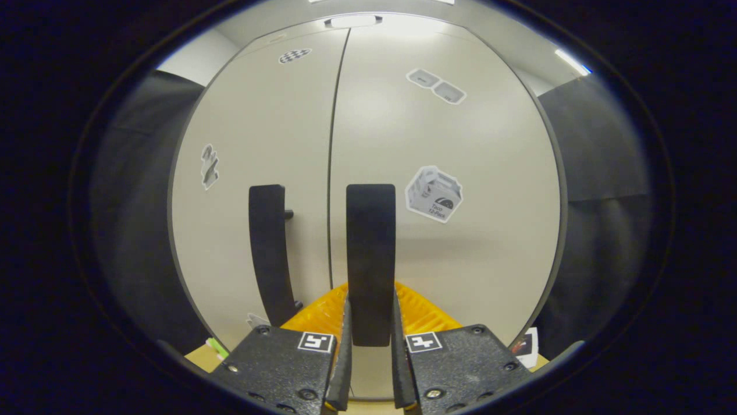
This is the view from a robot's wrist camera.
### I'd like the distance from the camera to the surface at <501, 218>.
1) 3.2 inches
2) 5.6 inches
2)

### Has the surface at <320, 194> got more than 2 inches of space between it and the camera?
1) Yes
2) No
1)

### Estimate depth: the surface at <351, 262>.
1) 4.6 inches
2) 1.0 inches
3) 2.1 inches
4) 10.1 inches
1)

### Give the 3D distance separating the surface at <501, 218> and the surface at <525, 187>.
1) 2.1 inches
2) 1.1 inches
1)

### what depth is the surface at <370, 98> at
1) 2.3 inches
2) 1.5 inches
3) 5.8 inches
4) 3.7 inches
3)

### In terms of depth, which comes first from the camera: the surface at <260, 233> or the surface at <525, 187>?
1) the surface at <260, 233>
2) the surface at <525, 187>
1)

### Report the point-to-point distance between the surface at <320, 194> and the surface at <370, 98>.
1) 4.4 inches
2) 2.4 inches
3) 8.3 inches
1)

### What depth would a depth sensor at the camera report for the surface at <401, 202>?
1) 27.2 inches
2) 12.5 inches
3) 5.7 inches
3)

